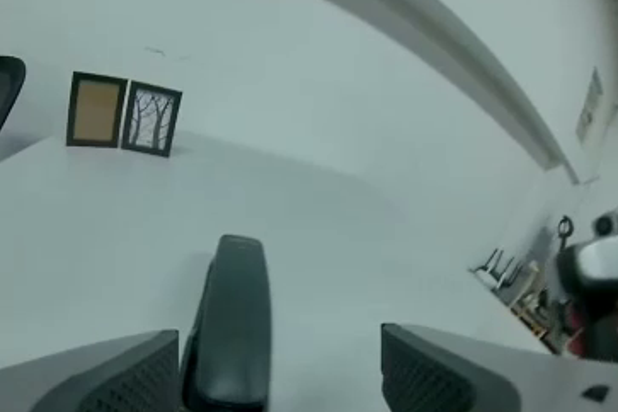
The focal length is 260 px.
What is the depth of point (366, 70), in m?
0.77
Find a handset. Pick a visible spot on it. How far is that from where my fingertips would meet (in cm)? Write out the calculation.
Where the fingertips would meet: at (302, 330), depth: about 11.0 cm
Handset: at (228, 329), depth: about 15.7 cm
Ahead = object depth - fingertip depth = 15.7 - 11.0 = 4.7 cm
Right of the fingertips: about -4.4 cm
Down from the fingertips: about 2.3 cm
Total distance = sqrt(ahead^2 + right^2 + down^2) = sqrt(4.7^2 + (-4.4)^2 + 2.3^2) = 6.8 cm
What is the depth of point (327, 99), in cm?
79.0
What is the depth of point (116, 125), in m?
0.44
